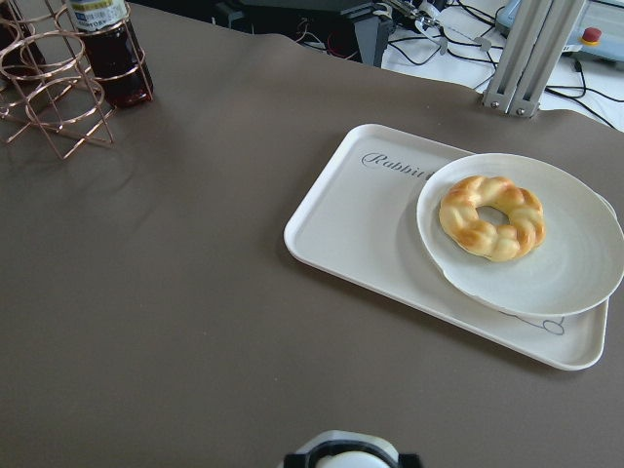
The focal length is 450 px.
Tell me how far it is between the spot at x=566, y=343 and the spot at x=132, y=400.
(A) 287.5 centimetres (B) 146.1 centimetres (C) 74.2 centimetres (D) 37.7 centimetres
D
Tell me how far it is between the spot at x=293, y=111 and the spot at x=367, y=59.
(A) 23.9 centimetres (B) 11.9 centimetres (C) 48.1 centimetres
A
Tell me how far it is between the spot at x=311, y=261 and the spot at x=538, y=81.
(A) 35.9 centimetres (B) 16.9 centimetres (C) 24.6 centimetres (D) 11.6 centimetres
A
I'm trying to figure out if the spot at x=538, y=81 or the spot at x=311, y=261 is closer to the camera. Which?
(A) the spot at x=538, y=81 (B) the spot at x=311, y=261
B
